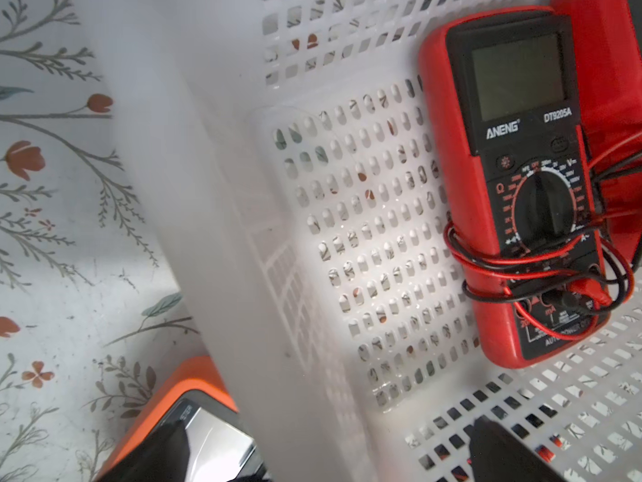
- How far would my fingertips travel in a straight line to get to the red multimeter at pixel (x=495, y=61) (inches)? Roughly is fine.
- Around 7 in.
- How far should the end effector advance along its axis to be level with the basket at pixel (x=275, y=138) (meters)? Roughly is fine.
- Around 0.12 m.
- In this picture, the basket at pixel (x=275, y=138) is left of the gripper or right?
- Left.
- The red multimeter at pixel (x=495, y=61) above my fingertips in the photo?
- Yes.
